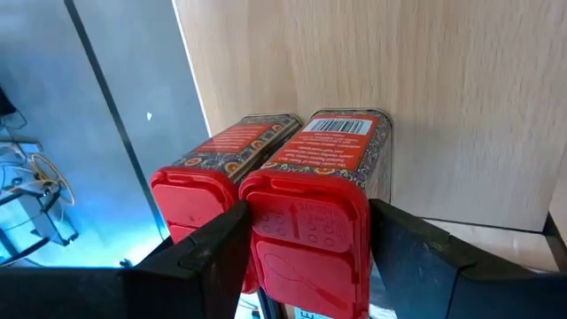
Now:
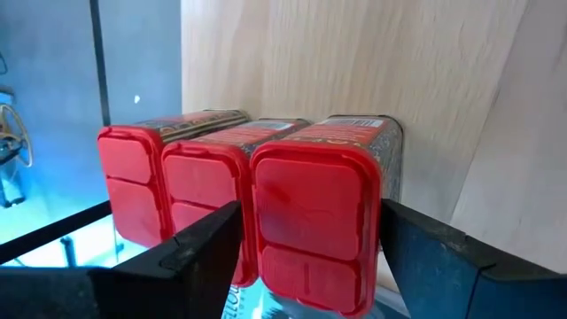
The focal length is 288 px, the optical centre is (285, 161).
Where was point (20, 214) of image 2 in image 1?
[79, 249]
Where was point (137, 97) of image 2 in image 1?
[150, 114]
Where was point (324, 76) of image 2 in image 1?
[365, 49]
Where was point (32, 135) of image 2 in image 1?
[67, 175]
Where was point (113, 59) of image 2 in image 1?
[117, 84]
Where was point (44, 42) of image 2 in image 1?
[50, 86]
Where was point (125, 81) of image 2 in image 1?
[134, 103]
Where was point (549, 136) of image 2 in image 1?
out of view
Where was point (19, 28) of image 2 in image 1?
[25, 80]
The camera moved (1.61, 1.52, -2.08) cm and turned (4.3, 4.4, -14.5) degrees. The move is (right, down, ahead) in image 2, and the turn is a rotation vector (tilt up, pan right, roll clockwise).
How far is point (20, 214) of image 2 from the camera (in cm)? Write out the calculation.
Same point in image 1: (79, 249)
Lens distortion: small
With the camera's turn undone = (79, 249) rotated by (-4.3, -4.4, 14.5) degrees = (19, 217)
Disparity in y = 217 - 214 = 3 px, too small to triangulate
Estimated depth: about 267.6 cm
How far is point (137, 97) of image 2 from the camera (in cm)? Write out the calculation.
Same point in image 1: (150, 114)
Lens distortion: small
With the camera's turn undone = (150, 114) rotated by (-4.3, -4.4, 14.5) degrees = (138, 99)
Disparity in y = 99 - 97 = 2 px, too small to triangulate
Estimated depth: about 147.5 cm
